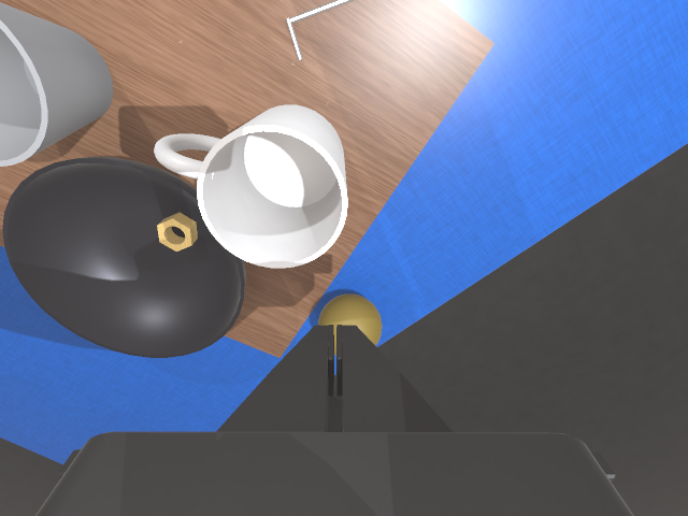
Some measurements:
So how far away from us is the hex key at 306,15 in this picture (centimeters)? A rough figure will do.

21

Quick one: depth of the bowl at 119,258 (centimeters)? A rough figure will do.

29

The spot at 482,430 closer than the nut at 174,239? Answer yes or no.

no

Estimate the camera's range to the ball at 353,314. In centimeters, please. A rough figure will do.

28

Where along the depth axis is the mug at 268,185, counting from the camera (centimeters)? A rough figure will do.

26

Say the depth of the spot at 98,184. In centimeters, please. A rough figure will do.

25

please estimate depth for the spot at 405,91
In centimeters, please. A rough figure will do.

24

distance camera the spot at 316,140
In centimeters, please. A rough figure will do.

17

